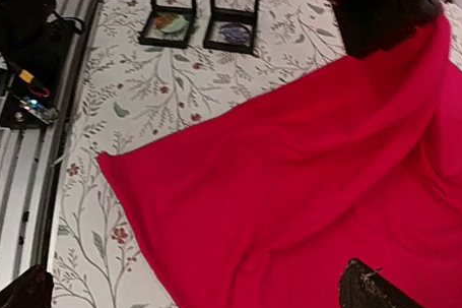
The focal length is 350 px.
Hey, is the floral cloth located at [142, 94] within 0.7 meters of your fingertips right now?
Yes.
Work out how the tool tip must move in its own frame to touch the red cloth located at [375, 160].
Right by 0.171 meters; down by 0.079 meters; forward by 0.178 meters.
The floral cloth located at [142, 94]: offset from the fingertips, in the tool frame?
Left by 0.058 meters; down by 0.074 meters; forward by 0.322 meters.
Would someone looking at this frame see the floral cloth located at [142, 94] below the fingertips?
No.
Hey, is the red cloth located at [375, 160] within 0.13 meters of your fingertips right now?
No.
